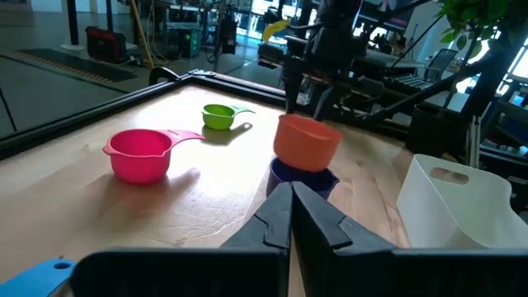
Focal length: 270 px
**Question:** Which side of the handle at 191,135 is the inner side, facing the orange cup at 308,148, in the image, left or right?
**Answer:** right

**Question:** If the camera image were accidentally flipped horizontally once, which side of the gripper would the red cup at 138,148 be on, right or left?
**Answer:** right

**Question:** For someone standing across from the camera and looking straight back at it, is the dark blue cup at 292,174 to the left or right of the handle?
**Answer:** left

